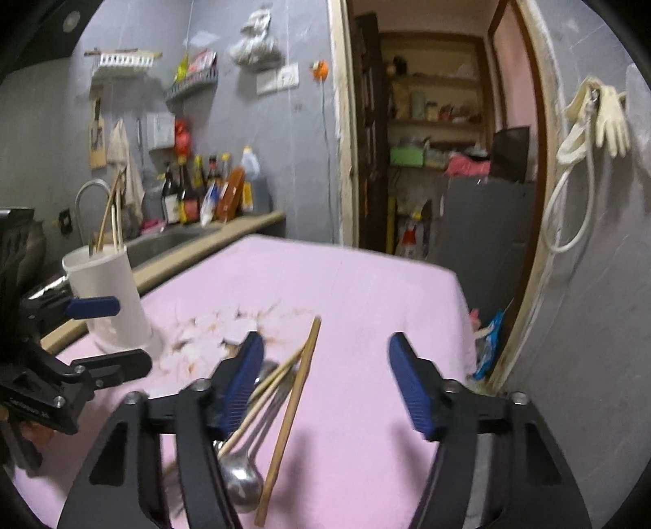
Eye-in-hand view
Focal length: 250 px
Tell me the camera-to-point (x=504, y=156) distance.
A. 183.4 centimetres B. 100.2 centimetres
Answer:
B
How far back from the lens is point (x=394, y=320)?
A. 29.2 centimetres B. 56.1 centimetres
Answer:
A
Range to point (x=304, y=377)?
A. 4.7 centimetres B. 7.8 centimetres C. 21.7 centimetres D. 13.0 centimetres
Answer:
C
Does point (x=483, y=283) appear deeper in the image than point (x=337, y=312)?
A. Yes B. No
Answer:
A
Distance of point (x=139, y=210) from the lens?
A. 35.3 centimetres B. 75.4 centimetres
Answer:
B
